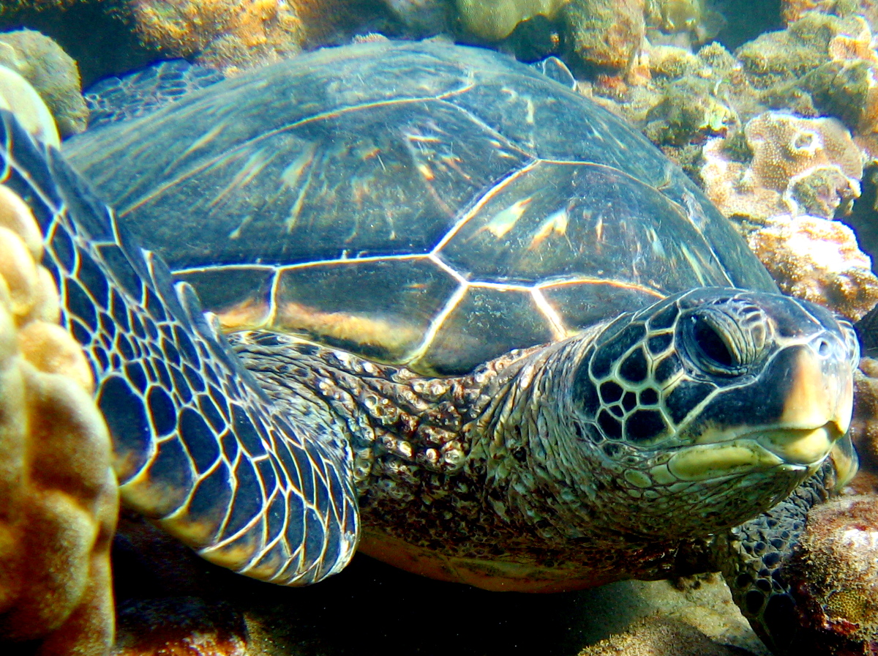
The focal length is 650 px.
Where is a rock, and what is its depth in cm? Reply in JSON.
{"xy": [783, 168], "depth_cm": 72.1}
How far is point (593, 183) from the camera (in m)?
0.373
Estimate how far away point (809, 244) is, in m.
0.627
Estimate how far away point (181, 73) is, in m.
0.698
